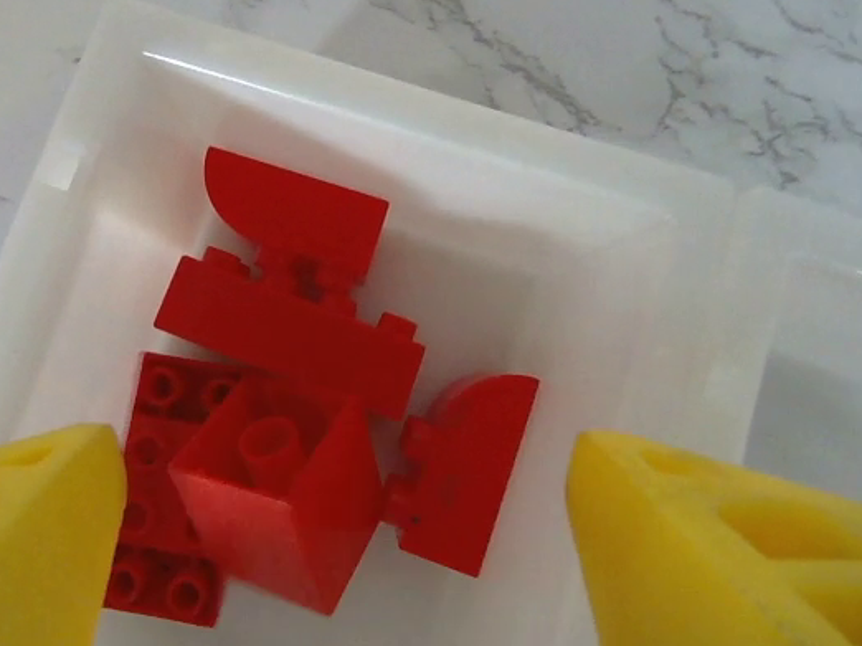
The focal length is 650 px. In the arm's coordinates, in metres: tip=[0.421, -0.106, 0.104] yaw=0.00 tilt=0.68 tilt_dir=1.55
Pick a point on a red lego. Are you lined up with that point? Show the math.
Red lego: pixel (443, 509)
Where the gripper would land, going straight down: (343, 432)
Offset right in the picture ≈ 0.024 m
Offset up in the picture ≈ -0.019 m
Picture right, in the arm's axes = (cos(yaw), sin(yaw)) = (cos(0.00), sin(0.00)) = (1.000, 0.000)
Picture up, in the arm's axes = (-sin(yaw), cos(yaw)) = (0.000, 1.000)
Move = offset right × picture right + offset up × picture up = 0.024 × (1.000, 0.000) + (-0.019) × (0.000, 1.000) = (0.024, -0.019) m
New position = tip + move = (0.421, -0.106) + (0.024, -0.019) = (0.445, -0.125) m
Distance to move = √(0.024² + (-0.019)²) = 0.031 m
Lined up (within 0.02 m)? 0.031 ≥ 0.02, so no
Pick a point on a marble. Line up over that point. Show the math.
Marble: pixel (674, 14)
Where the gripper would land, going straight down: (343, 432)
Offset right in the picture ≈ 0.103 m
Offset up in the picture ≈ 0.124 m
Picture right, in the arm's axes = (cos(yaw), sin(yaw)) = (cos(0.00), sin(0.00)) = (1.000, 0.000)
Picture up, in the arm's axes = (-sin(yaw), cos(yaw)) = (0.000, 1.000)
Move = offset right × picture right + offset up × picture up = 0.103 × (1.000, 0.000) + 0.124 × (0.000, 1.000) = (0.103, 0.124) m
New position = tip + move = (0.421, -0.106) + (0.103, 0.124) = (0.524, 0.018) m
Distance to move = √(0.103² + 0.124²) = 0.161 m
Lined up before moving (within 0.02 m)? 0.161 ≥ 0.02, so no
